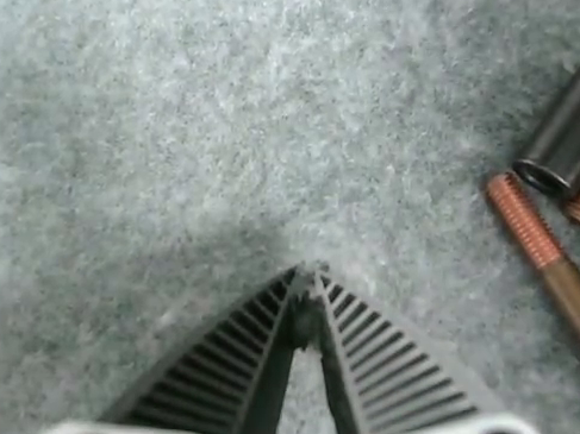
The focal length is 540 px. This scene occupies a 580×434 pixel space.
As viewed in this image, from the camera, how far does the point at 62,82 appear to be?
0.593 ft

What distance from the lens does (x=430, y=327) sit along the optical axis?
145mm

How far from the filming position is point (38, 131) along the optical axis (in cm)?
17.9

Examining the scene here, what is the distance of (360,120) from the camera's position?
160 millimetres

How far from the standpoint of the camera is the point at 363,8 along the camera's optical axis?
0.167 metres

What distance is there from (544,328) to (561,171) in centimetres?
4.2

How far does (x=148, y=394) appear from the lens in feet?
0.297

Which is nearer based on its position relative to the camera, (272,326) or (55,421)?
(272,326)

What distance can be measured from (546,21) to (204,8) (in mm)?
107

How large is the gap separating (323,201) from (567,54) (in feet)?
0.276

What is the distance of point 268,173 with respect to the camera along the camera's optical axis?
0.162m

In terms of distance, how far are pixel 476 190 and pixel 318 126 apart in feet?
0.165

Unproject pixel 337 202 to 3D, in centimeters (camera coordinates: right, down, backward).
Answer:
(1.4, -0.4, -15.6)

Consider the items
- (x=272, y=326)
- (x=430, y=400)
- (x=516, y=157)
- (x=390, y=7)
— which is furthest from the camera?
(x=390, y=7)

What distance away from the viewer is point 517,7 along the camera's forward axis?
0.158m

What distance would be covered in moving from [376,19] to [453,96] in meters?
0.035

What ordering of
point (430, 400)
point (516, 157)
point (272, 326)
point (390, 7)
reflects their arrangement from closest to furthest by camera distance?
point (430, 400)
point (272, 326)
point (516, 157)
point (390, 7)

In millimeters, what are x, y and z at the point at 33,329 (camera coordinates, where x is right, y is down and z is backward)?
(-75, 33, -165)

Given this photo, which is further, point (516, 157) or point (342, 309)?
point (516, 157)

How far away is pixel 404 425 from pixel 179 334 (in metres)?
0.090

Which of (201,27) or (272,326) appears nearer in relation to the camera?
(272,326)

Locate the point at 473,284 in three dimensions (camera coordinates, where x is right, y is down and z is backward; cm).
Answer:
(5.0, 1.9, -14.5)

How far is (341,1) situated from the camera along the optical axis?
0.554 ft
